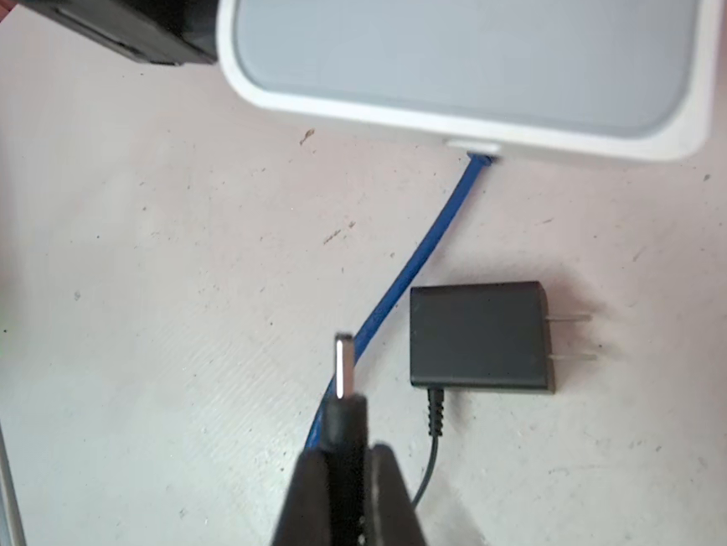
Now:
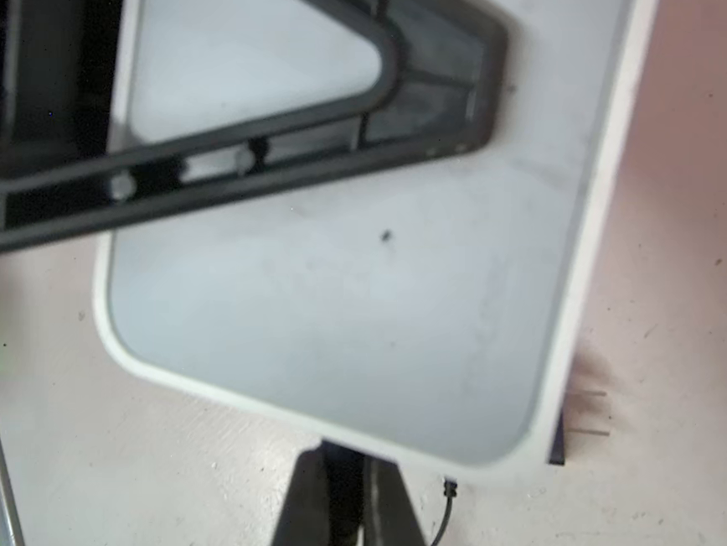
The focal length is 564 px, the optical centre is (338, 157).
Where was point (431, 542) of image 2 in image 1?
[418, 492]
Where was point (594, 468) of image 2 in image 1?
[585, 398]
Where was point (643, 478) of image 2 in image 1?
[638, 405]
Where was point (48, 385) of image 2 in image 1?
[46, 365]
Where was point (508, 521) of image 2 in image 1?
[499, 461]
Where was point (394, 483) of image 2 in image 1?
on the gripper
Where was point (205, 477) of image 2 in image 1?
[195, 442]
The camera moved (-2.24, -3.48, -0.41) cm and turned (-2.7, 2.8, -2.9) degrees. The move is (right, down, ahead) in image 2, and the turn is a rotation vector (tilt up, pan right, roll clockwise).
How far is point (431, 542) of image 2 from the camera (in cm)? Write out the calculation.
Match in image 1: (418, 492)
Lens distortion: small, but non-square pixels can throw off triangulation
Estimated depth ≈ 22.5 cm
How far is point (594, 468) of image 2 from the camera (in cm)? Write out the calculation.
Match in image 1: (585, 398)
Lens distortion: small, but non-square pixels can throw off triangulation
Estimated depth ≈ 21.3 cm
